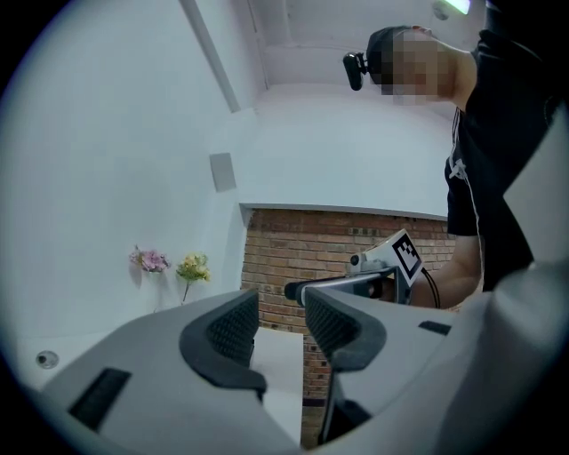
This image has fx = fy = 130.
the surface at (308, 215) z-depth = 88.5 centimetres
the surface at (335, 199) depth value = 74.0 centimetres
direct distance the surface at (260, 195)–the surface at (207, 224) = 36.1 centimetres
